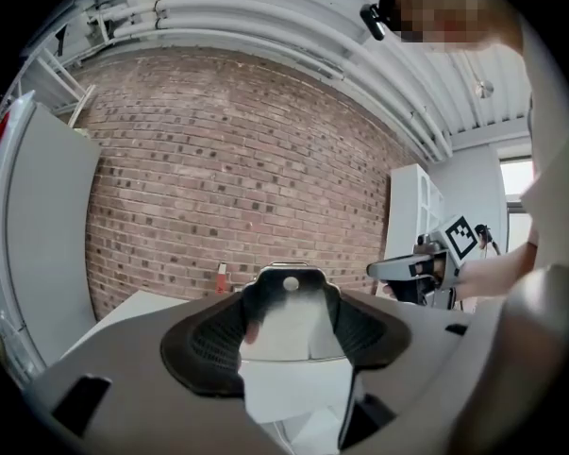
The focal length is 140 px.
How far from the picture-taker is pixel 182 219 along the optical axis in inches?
25.53

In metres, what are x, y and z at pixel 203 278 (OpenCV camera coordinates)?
(-0.438, 0.272, 0.691)

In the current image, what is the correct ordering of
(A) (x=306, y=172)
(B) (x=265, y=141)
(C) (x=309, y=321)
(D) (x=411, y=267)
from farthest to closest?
(A) (x=306, y=172) → (B) (x=265, y=141) → (D) (x=411, y=267) → (C) (x=309, y=321)

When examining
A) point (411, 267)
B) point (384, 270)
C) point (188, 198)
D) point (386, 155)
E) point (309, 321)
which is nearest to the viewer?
point (309, 321)

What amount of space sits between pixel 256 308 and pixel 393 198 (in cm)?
142.4

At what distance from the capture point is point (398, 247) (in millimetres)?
968

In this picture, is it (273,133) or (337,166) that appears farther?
(337,166)

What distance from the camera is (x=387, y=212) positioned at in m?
1.173

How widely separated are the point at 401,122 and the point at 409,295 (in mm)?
1931

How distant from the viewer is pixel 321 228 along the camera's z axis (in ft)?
3.010

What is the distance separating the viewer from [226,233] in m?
0.728

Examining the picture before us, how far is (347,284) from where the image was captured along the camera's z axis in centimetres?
102.4

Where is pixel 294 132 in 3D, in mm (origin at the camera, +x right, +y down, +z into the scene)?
(64, -622, 828)

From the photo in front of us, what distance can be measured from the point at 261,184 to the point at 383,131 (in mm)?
1507

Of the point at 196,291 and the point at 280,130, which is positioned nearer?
the point at 196,291

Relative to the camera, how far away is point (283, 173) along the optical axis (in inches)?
32.16

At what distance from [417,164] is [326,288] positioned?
143.8 centimetres

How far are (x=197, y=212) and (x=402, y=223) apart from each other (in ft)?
4.756

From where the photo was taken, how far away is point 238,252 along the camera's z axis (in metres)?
0.750

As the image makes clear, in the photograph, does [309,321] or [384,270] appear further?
[384,270]

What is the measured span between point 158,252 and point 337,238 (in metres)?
1.100

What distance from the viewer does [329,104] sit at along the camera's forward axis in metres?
0.918

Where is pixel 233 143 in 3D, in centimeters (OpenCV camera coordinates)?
(-29.0, -47.5, 71.1)
